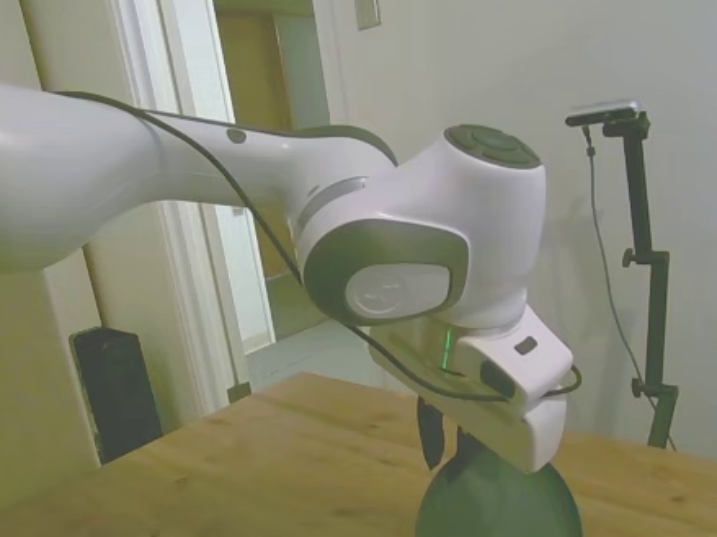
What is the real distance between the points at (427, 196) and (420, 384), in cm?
21.9
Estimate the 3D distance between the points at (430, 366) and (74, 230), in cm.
30.3
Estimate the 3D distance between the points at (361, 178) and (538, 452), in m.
0.25
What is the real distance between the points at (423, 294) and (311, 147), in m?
0.15
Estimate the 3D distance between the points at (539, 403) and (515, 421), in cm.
3.3
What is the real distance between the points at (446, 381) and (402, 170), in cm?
20.2
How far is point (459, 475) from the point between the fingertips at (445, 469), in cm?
3.4
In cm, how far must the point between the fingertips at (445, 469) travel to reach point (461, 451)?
6.0
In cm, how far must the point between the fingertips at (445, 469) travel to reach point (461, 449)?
6.2
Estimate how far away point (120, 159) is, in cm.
39.4
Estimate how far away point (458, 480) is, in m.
0.61
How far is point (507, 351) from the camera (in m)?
0.48
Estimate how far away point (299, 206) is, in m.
0.46
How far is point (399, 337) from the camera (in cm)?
57.8
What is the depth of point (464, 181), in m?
0.41
